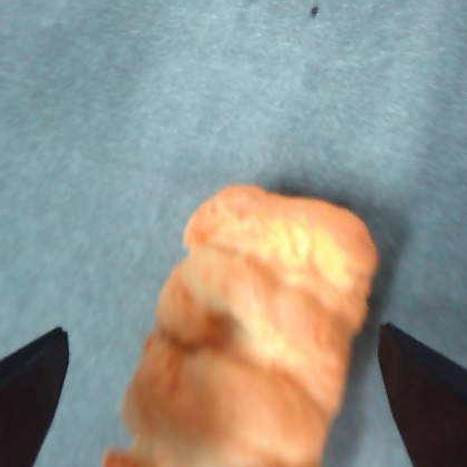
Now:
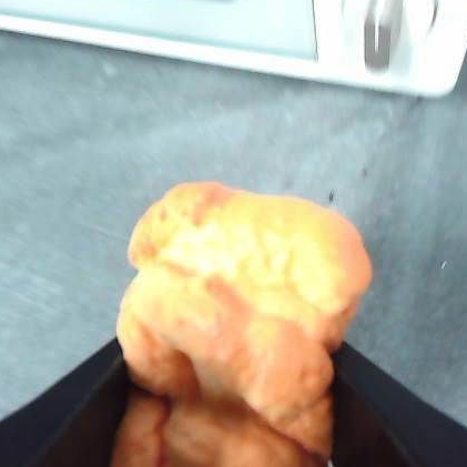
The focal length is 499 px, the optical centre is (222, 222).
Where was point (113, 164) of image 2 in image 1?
out of view
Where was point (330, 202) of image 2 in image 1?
[312, 18]
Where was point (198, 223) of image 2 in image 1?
moved
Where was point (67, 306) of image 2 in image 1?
out of view
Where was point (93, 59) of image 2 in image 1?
out of view
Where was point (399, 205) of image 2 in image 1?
[411, 17]
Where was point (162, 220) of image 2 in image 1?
moved
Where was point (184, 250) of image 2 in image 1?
moved
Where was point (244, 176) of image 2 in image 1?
out of view
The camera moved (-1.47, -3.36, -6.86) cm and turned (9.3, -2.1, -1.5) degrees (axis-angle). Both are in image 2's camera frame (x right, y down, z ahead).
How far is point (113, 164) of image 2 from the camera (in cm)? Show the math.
Match in image 1: out of view, so can't triangulate
Depth by eye ≈ 30.3 cm
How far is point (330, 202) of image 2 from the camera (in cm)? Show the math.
Match in image 1: (312, 18)
Lens distortion: small
With the camera's turn undone = (312, 18) rotated by (-9.3, 2.1, 1.5) degrees = (330, 109)
Disparity in y = 109 - 202 = -93 px
Pixels from centre = 109 - 222 = -113 px
Depth = (focal length * move down - pixels from centre * move ahead) / disparity = (499 * (-3.36) - (-113) * (-6.86)) / (-93) = (-1676.64 - 775.18) / (-93) = -2451.82 / (-93) = 26.4 cm
